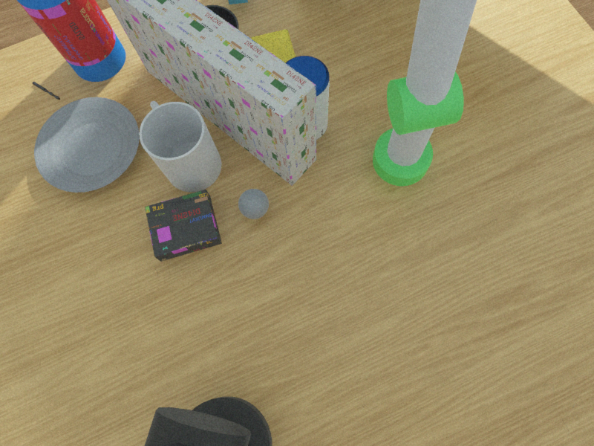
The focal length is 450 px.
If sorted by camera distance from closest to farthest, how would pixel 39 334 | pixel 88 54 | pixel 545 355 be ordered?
pixel 545 355 < pixel 39 334 < pixel 88 54

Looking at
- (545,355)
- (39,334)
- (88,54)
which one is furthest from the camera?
(88,54)

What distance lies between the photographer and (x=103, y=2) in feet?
6.461

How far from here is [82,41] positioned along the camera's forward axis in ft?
2.141

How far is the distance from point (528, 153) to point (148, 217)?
55.6cm

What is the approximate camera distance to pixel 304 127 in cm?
55.0

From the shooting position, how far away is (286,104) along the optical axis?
1.603 feet

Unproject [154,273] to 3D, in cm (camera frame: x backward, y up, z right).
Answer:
(-63.0, -7.1, -20.0)

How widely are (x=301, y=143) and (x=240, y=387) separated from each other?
1.061ft

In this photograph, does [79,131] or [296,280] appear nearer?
[296,280]

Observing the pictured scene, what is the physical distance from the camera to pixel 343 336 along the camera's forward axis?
0.592 m

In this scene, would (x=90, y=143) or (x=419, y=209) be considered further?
(x=90, y=143)

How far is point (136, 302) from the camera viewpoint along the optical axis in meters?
0.618

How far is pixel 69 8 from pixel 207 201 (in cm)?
31.4

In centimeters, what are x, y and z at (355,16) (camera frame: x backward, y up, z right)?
(-75.1, 34.4, 9.7)

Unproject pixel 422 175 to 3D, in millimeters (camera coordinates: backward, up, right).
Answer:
(-637, 67, 177)

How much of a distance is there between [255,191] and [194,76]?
0.168 meters

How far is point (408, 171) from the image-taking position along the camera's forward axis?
0.623 metres

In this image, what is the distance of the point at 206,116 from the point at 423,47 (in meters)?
0.373

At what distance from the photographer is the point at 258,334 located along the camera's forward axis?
59.8 cm

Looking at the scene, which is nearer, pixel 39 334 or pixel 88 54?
pixel 39 334

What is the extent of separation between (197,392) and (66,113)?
466 mm

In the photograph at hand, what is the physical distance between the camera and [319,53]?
0.732m
